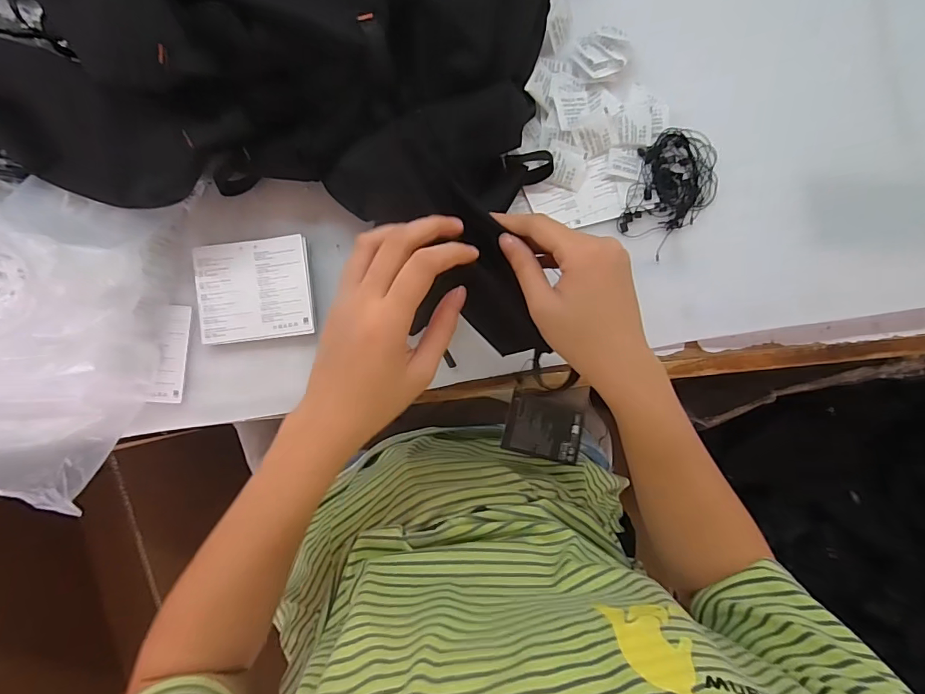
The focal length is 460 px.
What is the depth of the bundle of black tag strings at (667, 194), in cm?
46.4
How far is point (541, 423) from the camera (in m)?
0.397
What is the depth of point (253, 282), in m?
0.413
